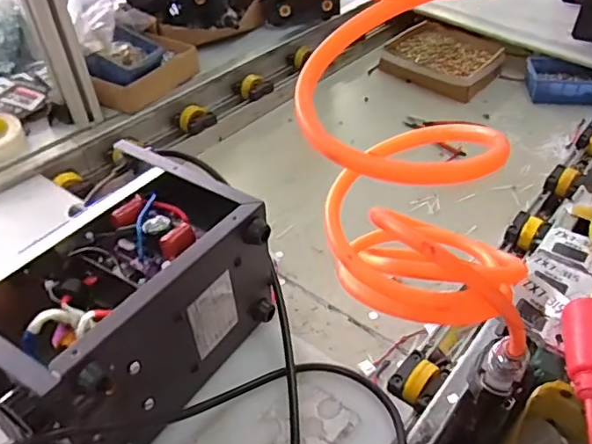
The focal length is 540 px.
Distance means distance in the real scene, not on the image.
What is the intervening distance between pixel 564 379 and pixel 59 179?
2.227ft

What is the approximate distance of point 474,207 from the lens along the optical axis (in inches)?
31.53

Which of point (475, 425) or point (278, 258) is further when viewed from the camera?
point (278, 258)

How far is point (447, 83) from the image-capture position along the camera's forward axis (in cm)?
105.8

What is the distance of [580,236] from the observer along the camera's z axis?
640 mm

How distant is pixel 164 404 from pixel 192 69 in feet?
2.045

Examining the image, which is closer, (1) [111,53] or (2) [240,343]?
(2) [240,343]

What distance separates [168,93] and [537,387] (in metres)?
0.696

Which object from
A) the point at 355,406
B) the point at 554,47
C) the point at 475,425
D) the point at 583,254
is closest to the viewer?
the point at 355,406

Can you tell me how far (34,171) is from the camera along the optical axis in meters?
0.778

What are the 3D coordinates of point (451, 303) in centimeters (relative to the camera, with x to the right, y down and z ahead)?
(7.1, 3.7, 23.9)

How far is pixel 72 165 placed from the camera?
80.7cm

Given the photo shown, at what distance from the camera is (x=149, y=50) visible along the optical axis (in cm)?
91.4

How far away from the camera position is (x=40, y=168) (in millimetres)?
781

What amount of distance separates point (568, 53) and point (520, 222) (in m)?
0.576

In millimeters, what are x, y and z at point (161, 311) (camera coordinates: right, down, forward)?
(-101, 69, 426)

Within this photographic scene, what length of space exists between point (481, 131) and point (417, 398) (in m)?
0.358

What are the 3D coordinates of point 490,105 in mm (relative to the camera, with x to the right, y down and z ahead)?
(381, -227, 1031)

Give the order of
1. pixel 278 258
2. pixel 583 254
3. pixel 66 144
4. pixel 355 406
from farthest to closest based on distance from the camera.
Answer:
pixel 66 144, pixel 278 258, pixel 583 254, pixel 355 406

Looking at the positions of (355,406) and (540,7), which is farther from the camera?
(540,7)

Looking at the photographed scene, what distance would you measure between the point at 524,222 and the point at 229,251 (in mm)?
422

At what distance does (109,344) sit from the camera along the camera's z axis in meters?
0.391

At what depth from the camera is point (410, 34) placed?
46.18 inches
